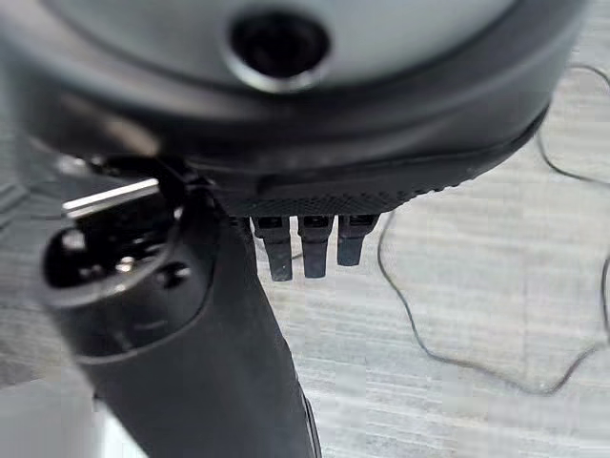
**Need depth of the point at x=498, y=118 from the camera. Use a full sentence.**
Along the camera's viewing axis, the point at x=498, y=118 is 66 mm out.

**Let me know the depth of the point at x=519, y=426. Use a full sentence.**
Along the camera's viewing axis, the point at x=519, y=426 is 499 mm out.

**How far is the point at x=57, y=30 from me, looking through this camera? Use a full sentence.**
The estimated depth of the point at x=57, y=30 from the camera is 42 mm.

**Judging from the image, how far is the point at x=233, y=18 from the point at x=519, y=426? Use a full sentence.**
From the point at x=233, y=18 to the point at x=519, y=426 it is 697 mm.

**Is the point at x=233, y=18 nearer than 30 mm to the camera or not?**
no

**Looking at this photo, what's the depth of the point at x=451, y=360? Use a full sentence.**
The distance between the camera and the point at x=451, y=360 comes out to 538 mm.

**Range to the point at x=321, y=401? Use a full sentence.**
Seen from the camera, the point at x=321, y=401 lies at a depth of 539 mm.

